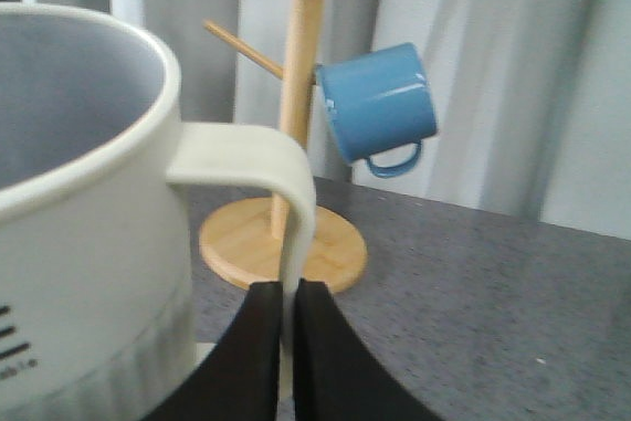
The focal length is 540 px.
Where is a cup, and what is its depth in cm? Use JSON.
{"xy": [376, 92], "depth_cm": 35.8}
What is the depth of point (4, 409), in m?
0.077
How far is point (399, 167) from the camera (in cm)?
41.5
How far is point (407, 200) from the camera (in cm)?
55.5
